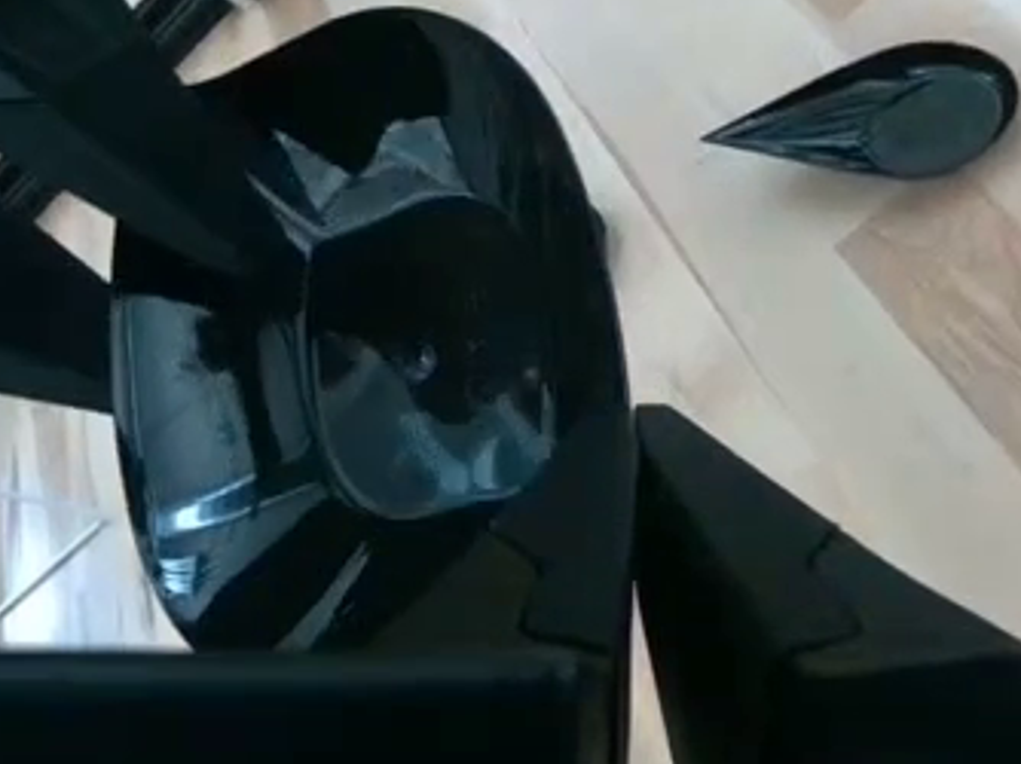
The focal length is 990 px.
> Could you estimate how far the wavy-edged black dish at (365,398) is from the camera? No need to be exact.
0.14 m
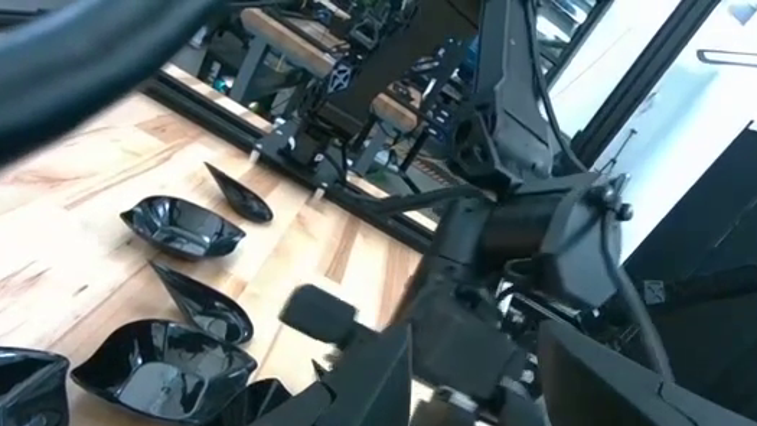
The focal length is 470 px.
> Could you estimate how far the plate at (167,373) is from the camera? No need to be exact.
0.30 m
